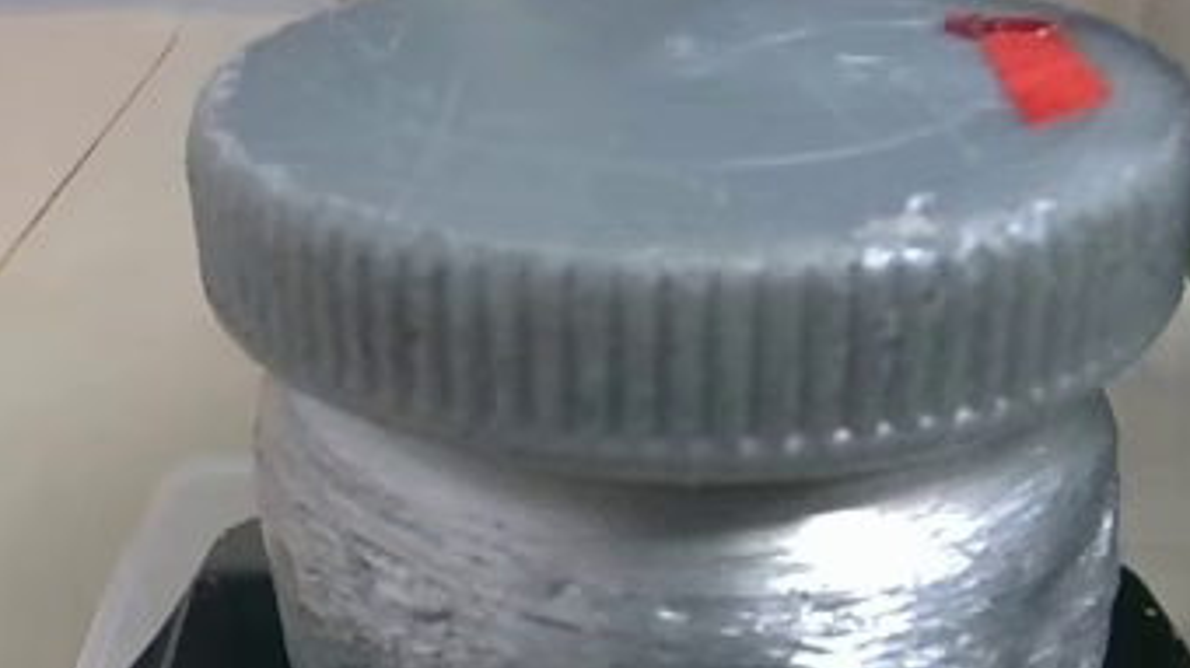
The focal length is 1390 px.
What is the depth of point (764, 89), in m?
0.063
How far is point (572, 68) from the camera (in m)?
0.066
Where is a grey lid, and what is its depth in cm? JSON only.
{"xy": [603, 218], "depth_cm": 5.3}
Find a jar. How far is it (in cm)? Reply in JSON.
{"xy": [782, 582], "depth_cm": 5.6}
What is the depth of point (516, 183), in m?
0.056
